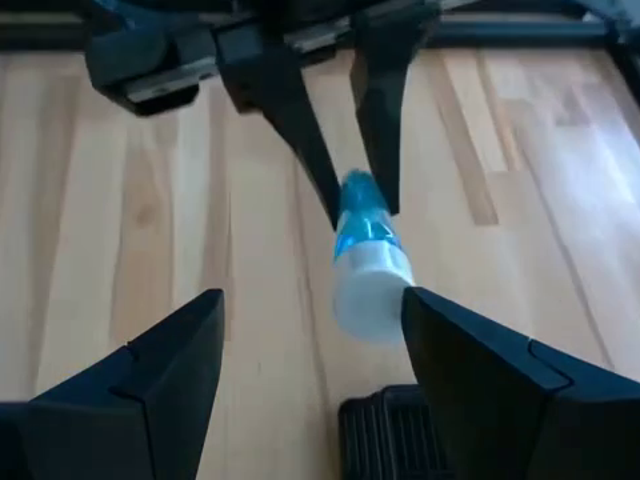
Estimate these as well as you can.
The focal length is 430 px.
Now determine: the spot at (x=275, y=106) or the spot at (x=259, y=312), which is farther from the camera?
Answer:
the spot at (x=259, y=312)
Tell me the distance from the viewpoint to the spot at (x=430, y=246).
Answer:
350 mm
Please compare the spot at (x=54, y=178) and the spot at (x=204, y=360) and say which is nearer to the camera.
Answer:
the spot at (x=204, y=360)
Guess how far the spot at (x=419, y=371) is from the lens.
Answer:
100 mm
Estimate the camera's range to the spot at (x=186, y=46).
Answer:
172 mm
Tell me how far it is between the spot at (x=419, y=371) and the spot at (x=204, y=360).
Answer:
48 mm
